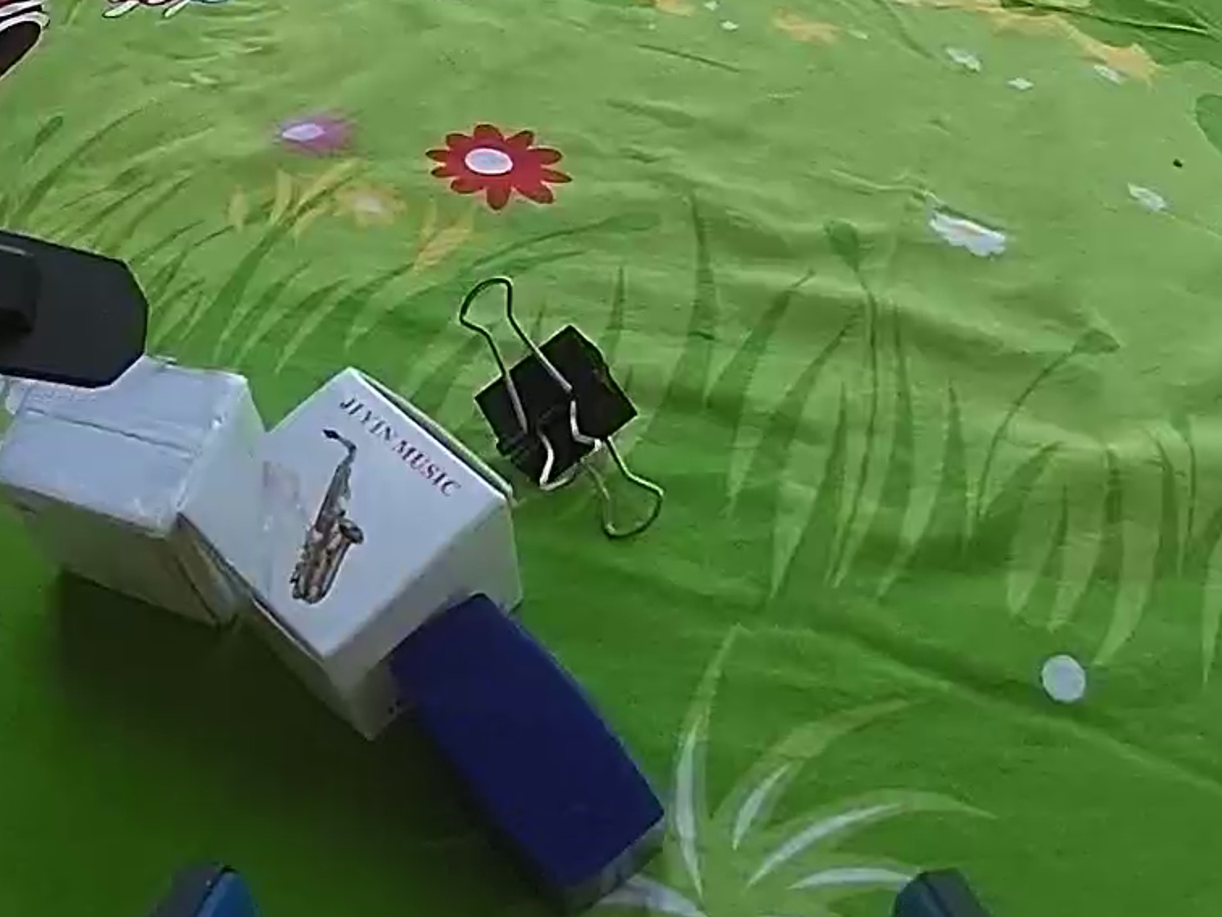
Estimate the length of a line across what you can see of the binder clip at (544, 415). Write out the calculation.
Physical size ≈ 2.6 cm
Opposite edges: (496, 444), (613, 375)
Size in the image = sqrt((613 - 496)^2 + (444 - 375)^2) = 136 px
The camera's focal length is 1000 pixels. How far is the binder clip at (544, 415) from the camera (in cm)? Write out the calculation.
Depth = focal length * physical size / size in the image = 1000 * 2.6 / 136 = 19.1 cm
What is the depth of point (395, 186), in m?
0.245
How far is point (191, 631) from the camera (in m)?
0.190
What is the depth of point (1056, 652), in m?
0.184
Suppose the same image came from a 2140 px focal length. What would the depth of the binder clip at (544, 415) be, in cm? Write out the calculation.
Depth = focal length * physical size / size in the image = 2140 * 2.6 / 136 = 40.9 cm
